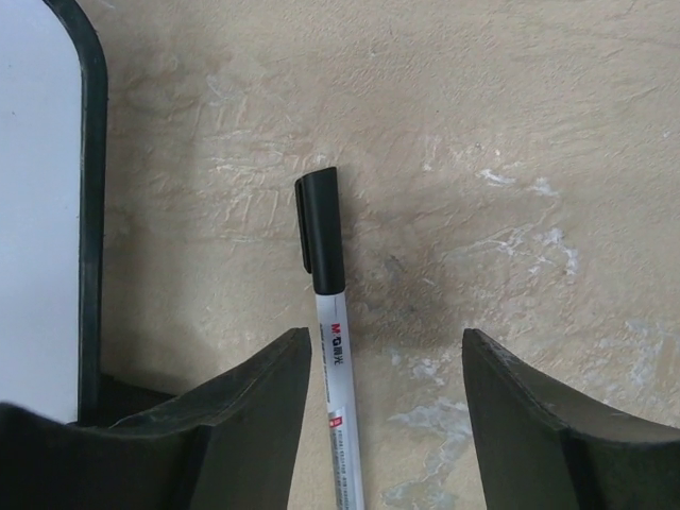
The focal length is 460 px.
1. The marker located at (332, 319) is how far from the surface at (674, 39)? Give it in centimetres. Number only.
14.5
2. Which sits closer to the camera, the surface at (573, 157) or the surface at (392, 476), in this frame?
surface at (573, 157)
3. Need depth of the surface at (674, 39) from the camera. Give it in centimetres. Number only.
13.8
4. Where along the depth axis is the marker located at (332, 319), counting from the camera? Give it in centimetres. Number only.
15.9
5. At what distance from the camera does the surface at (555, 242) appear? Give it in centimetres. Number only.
15.6
